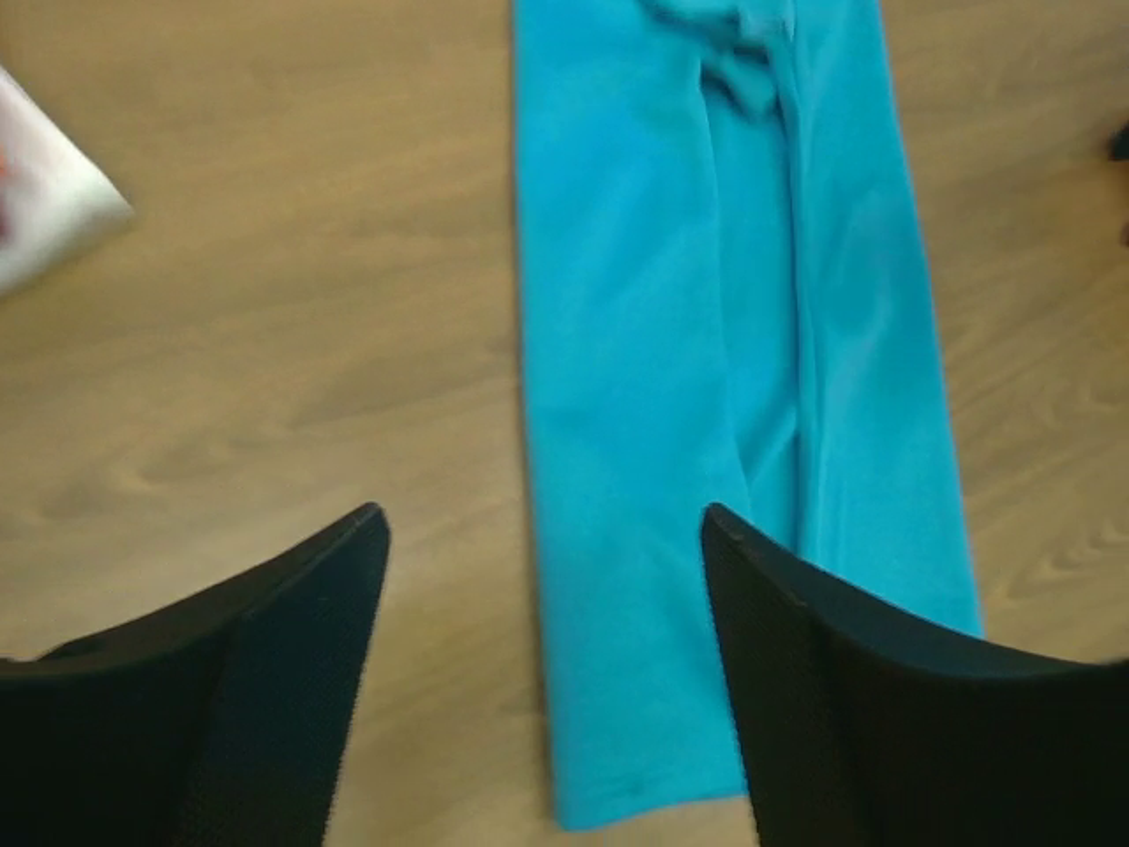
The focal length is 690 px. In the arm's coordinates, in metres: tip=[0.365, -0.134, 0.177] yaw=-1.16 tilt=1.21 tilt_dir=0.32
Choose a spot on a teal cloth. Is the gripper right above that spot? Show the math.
Teal cloth: at (731, 334)
Spot straight below the gripper: (475, 589)
Offset right in the picture ≈ 0.121 m
Offset up in the picture ≈ 0.125 m
Picture right, in the arm's axes = (cos(yaw), sin(yaw)) = (cos(-1.16), sin(-1.16)) = (0.399, -0.917)
Picture up, in the arm's axes = (-sin(yaw), cos(yaw)) = (0.917, 0.399)
Move = offset right × picture right + offset up × picture up = 0.121 × (0.399, -0.917) + 0.125 × (0.917, 0.399) = (0.163, -0.061) m
New position = tip + move = (0.365, -0.134) + (0.163, -0.061) = (0.528, -0.195) m
Distance to move = √(0.163² + (-0.061)²) = 0.174 m
Lined up (within 0.02 m)? 0.174 ≥ 0.02, so no
